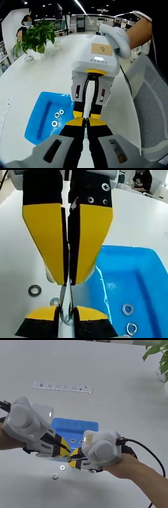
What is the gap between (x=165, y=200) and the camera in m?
2.53

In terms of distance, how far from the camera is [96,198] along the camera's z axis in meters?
0.07

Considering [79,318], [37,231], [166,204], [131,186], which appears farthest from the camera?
[131,186]

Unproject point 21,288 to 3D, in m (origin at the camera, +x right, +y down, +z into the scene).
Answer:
(-0.089, 0.052, 0.163)

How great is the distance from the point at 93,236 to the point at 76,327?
0.212 feet

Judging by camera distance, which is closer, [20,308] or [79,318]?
[79,318]

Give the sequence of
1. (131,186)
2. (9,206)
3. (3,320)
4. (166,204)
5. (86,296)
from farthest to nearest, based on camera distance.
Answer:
1. (131,186)
2. (166,204)
3. (9,206)
4. (86,296)
5. (3,320)

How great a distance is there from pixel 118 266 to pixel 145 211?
1.374ft

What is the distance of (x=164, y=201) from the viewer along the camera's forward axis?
2.60 metres

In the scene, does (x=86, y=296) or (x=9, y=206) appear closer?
(x=86, y=296)

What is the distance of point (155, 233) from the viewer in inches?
14.35

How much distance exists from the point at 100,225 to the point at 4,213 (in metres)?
0.33

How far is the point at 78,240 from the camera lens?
0.07 m

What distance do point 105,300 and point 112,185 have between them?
152mm

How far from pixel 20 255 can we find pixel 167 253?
1.197ft

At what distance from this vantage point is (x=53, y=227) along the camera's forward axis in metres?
0.07

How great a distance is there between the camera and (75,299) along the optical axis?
0.17 m

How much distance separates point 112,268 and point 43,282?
0.375 feet

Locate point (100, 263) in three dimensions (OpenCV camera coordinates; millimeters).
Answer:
(26, 15, 200)

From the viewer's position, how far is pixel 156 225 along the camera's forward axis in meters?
0.42

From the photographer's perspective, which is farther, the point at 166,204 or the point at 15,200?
the point at 166,204

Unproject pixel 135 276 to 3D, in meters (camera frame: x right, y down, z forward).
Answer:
(0.096, 0.042, 0.218)

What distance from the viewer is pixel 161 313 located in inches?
6.08
